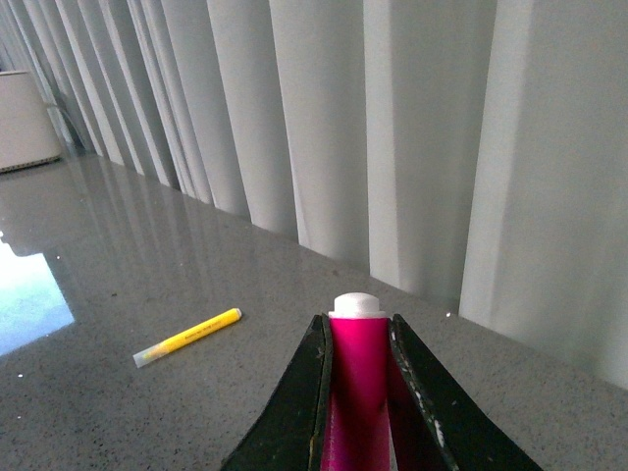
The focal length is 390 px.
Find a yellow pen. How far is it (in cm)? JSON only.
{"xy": [232, 316], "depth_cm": 50.2}
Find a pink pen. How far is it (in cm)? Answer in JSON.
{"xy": [356, 445], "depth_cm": 9.0}
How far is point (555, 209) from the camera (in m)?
0.369
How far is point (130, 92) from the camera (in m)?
0.899
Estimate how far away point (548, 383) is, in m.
0.380
